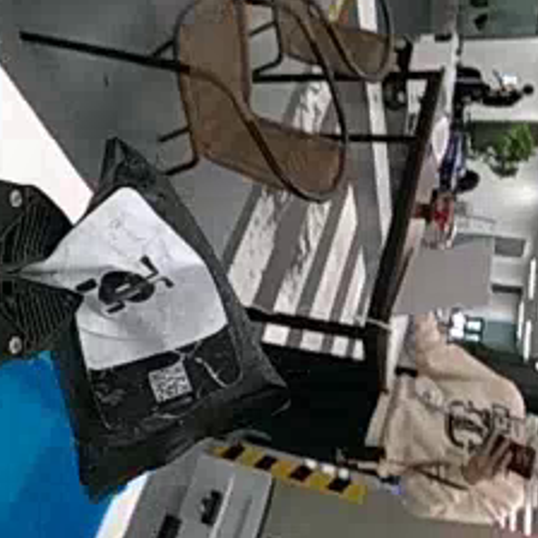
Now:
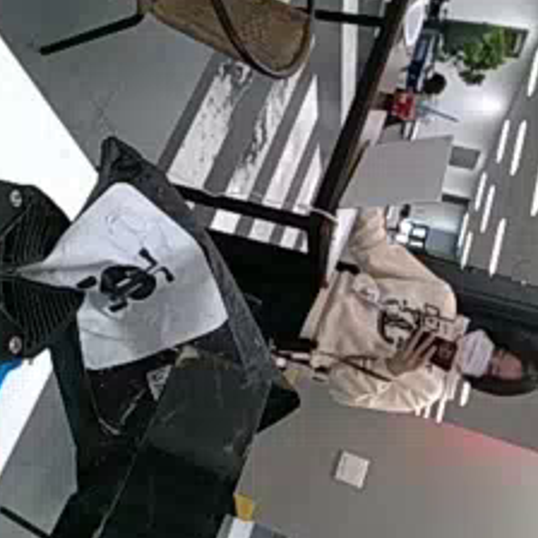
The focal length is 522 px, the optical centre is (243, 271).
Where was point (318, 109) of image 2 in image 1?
[356, 214]
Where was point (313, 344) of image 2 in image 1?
[380, 453]
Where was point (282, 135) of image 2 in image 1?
[324, 247]
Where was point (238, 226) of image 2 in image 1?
[289, 338]
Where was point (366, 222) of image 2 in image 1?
[420, 325]
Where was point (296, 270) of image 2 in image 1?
[352, 377]
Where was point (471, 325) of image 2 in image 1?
out of view
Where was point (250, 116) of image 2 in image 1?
[293, 230]
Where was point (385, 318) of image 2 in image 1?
[452, 421]
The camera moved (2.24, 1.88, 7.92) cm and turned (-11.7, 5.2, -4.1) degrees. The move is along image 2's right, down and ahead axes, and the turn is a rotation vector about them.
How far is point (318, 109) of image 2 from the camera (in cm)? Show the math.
Match in image 1: (356, 214)
Lens distortion: small
Without the rotation = (356, 214) rotated by (11.7, -5.2, 4.1) degrees = (319, 111)
Shift in y = 111 - 109 = 2 px, too small to triangulate
Depth ≈ 507.9 cm
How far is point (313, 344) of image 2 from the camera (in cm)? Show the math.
Match in image 1: (380, 453)
Lens distortion: small
Without the rotation = (380, 453) rotated by (11.7, -5.2, 4.1) degrees = (316, 345)
Shift in x = 316 - 313 = 3 px, too small to triangulate
Depth ≈ 167.3 cm
